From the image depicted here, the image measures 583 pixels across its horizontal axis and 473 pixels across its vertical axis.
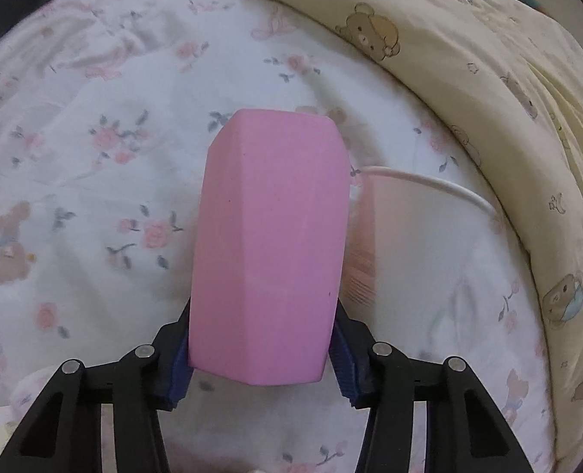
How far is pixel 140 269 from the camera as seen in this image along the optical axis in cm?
13.6

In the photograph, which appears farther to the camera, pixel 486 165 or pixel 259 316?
pixel 486 165

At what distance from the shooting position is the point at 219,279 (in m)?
0.080

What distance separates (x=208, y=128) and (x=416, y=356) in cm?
20.4

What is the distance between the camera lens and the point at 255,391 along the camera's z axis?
0.130 metres

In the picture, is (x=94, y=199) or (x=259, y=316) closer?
(x=259, y=316)

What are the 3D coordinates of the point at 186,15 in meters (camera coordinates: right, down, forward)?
(-0.103, -0.237, 0.192)

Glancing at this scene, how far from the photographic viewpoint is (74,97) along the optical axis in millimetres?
151

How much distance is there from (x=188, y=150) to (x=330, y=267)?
12.9 cm

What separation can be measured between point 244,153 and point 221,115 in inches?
4.42

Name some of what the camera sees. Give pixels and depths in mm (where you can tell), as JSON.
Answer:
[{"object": "pink faceted cup", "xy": [269, 248], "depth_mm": 79}, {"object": "floral bedsheet", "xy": [71, 187], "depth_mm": 137}, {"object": "white paper cup", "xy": [416, 239]}]

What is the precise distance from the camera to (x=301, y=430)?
0.127 meters

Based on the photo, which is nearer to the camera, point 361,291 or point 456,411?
point 456,411

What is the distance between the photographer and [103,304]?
12.5 cm

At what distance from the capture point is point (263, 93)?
180 mm

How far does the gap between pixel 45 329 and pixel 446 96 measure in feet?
1.091

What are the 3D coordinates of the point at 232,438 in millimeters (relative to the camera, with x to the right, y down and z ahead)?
(-31, 118, 118)

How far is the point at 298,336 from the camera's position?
0.259 feet
